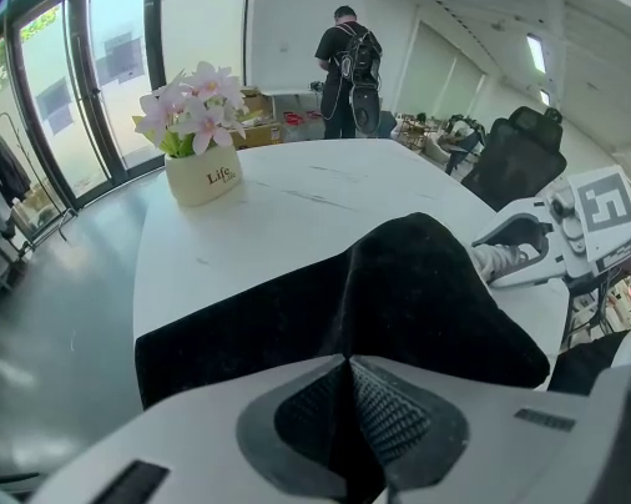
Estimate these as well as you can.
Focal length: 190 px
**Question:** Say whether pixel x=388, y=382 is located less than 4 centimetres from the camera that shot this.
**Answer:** No

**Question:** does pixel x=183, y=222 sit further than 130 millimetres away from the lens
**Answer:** Yes

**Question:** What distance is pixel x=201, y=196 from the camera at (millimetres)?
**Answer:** Approximately 278 millimetres.

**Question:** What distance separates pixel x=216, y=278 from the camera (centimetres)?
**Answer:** Estimated at 20.4 centimetres.

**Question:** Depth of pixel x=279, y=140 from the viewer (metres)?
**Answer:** The camera is 1.656 metres from pixel x=279, y=140.

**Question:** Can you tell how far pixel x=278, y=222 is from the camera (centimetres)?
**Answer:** Estimated at 26.5 centimetres.

